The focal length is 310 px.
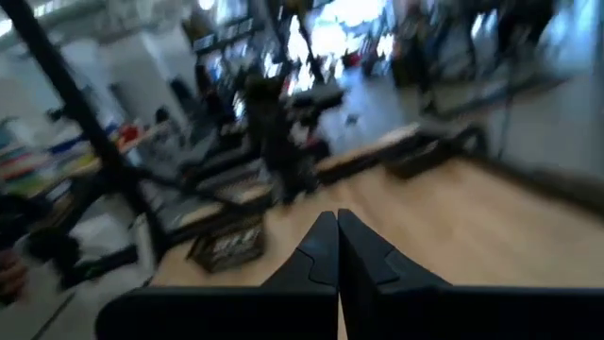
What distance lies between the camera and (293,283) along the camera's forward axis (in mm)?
60

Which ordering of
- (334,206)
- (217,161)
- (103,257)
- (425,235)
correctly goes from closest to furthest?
(425,235) → (334,206) → (103,257) → (217,161)

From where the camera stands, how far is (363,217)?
0.593 meters

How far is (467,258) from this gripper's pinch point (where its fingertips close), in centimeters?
38.4

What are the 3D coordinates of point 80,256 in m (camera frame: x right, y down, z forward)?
(-0.565, 0.214, 0.771)

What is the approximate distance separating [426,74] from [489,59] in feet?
2.565

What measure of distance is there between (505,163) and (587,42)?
4144 mm

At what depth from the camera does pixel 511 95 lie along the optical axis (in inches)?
118.85

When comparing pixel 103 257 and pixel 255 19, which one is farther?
pixel 255 19

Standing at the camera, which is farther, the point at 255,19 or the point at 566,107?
the point at 255,19

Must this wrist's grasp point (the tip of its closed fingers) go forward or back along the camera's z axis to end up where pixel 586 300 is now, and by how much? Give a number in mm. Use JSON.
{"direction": "back", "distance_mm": 74}

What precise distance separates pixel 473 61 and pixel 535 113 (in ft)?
4.997

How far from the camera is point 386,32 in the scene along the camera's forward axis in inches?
156.15

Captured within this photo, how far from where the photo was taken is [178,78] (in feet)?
13.552

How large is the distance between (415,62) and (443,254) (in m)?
3.756

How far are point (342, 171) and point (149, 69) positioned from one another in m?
4.077

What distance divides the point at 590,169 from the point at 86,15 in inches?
196.45

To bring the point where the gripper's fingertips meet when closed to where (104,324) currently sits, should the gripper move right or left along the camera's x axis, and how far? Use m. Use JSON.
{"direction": "left", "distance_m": 0.034}

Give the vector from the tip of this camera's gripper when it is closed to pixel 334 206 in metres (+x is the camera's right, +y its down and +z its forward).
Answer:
(0.056, 0.056, 0.561)

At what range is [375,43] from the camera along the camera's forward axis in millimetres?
4031

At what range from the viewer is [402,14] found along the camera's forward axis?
3.710 m

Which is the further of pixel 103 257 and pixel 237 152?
pixel 237 152

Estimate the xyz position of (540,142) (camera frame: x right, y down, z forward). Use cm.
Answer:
(163.3, -20.6, 210.6)

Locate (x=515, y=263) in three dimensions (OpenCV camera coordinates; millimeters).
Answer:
(265, 114, 382)

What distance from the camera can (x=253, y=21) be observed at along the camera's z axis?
3.820 meters

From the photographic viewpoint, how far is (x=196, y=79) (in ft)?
13.676

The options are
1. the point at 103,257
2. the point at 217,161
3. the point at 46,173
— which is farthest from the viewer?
the point at 46,173
